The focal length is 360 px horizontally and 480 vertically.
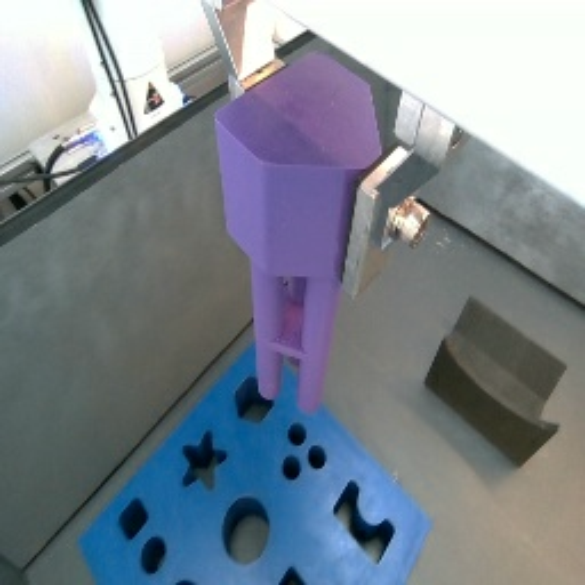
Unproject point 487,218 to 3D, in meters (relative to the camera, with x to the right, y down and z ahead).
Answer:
(0.313, -0.089, 0.549)

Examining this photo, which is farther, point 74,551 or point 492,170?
point 492,170

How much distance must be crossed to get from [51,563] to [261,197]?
1.283ft

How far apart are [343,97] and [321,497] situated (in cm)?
27.9

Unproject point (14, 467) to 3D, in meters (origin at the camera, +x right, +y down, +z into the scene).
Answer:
(-0.266, 0.127, 0.348)

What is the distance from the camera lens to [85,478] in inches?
14.99

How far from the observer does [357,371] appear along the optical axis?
0.46 metres

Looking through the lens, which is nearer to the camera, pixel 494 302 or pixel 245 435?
pixel 245 435

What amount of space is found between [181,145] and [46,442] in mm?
288

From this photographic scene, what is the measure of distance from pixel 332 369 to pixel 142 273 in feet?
0.81

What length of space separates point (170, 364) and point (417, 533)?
0.30m

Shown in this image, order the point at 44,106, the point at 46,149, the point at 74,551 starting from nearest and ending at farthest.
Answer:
1. the point at 74,551
2. the point at 46,149
3. the point at 44,106

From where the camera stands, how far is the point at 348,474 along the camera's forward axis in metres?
0.35

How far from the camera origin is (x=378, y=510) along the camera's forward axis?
32.9cm

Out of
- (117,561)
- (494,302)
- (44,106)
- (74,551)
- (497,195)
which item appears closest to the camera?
(117,561)

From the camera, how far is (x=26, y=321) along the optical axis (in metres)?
0.35

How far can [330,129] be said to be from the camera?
136mm

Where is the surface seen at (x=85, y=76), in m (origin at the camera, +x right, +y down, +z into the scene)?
(-0.431, -0.353, 0.763)

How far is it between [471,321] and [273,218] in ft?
1.34

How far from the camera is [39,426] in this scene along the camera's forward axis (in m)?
0.36

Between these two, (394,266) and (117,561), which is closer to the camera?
(117,561)

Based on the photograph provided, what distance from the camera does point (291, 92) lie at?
14.5 cm

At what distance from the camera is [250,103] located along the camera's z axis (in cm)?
13.8
